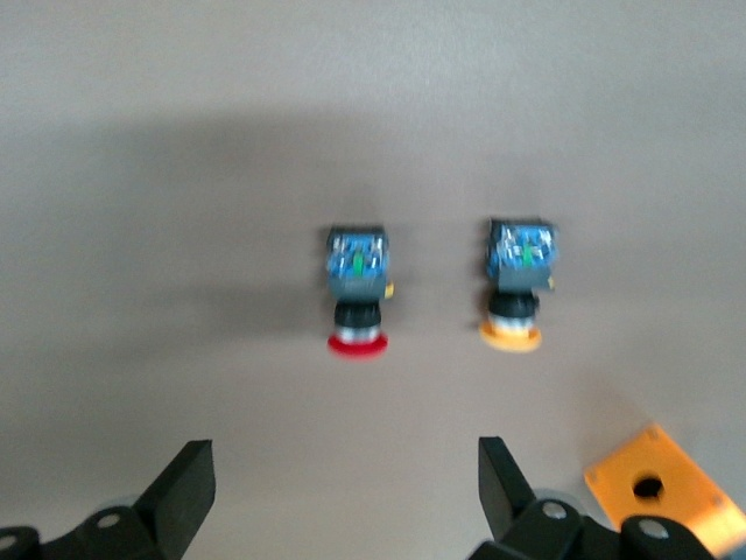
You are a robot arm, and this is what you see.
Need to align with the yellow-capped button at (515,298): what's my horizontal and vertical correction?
right: 9.7 centimetres; up: 3.7 centimetres

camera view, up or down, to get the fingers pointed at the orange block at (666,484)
down

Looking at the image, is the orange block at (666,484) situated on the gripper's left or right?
right

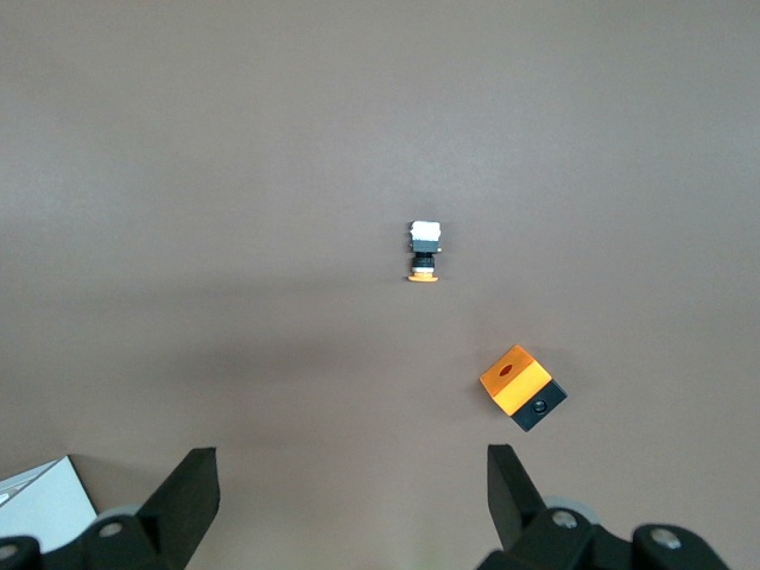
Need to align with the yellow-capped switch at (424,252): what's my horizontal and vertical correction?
right: 6.8 centimetres; up: 5.4 centimetres

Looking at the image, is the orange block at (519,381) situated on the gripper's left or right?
right

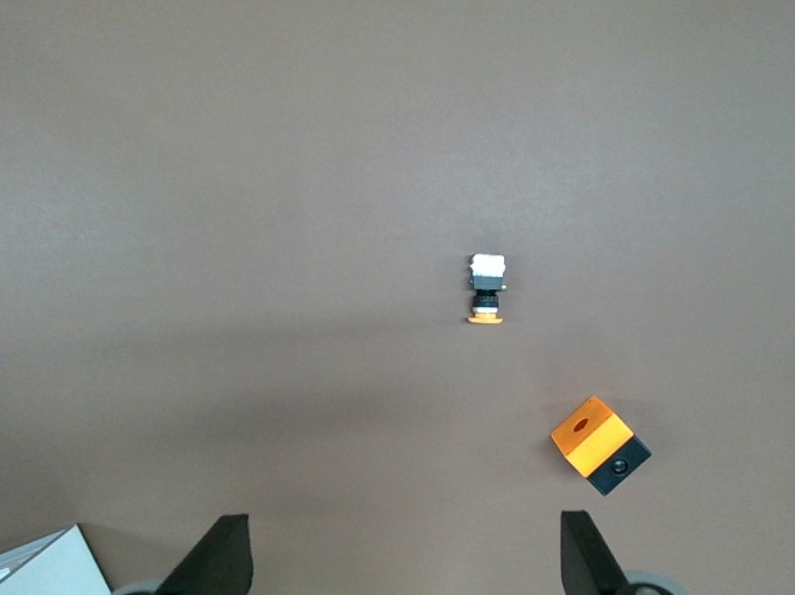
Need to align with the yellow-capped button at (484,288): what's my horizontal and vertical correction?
right: 6.3 centimetres; up: 5.6 centimetres

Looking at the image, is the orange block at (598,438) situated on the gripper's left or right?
right

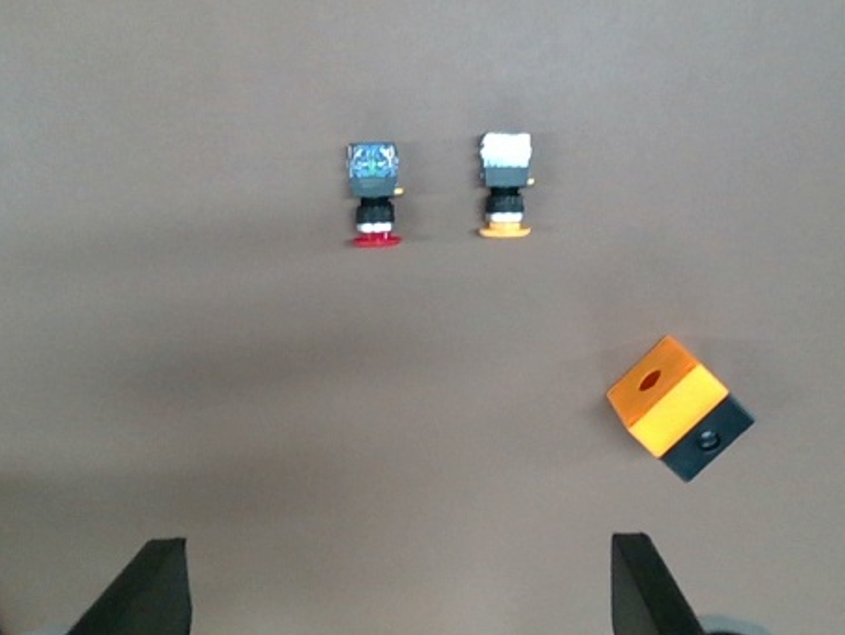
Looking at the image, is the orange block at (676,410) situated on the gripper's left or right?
right

